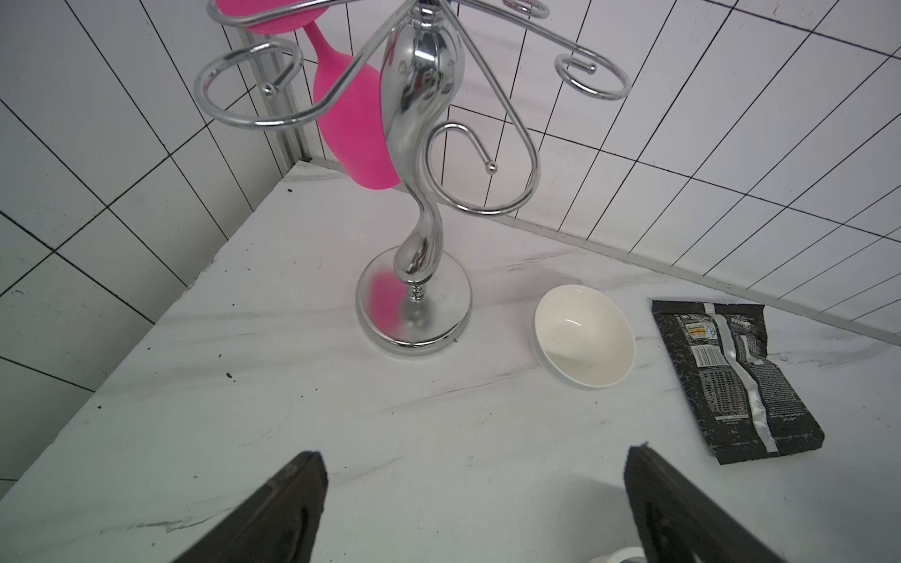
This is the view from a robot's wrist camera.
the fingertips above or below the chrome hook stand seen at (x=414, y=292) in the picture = below
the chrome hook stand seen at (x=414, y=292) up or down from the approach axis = down
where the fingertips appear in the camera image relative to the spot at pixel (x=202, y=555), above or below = above
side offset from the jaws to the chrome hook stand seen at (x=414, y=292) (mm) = left 63
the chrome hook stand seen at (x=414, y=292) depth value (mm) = 383
